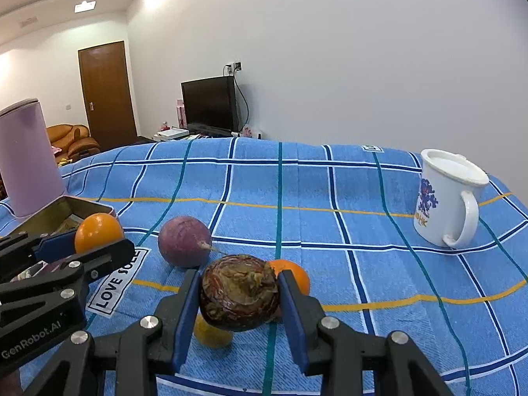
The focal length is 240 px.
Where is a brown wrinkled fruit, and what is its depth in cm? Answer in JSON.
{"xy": [239, 297], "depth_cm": 10.3}
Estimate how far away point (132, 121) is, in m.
4.021
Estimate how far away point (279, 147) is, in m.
0.367
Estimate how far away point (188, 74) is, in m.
2.172
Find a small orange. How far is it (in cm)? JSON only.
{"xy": [100, 228], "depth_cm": 14.3}
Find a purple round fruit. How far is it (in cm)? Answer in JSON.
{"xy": [185, 241], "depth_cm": 20.8}
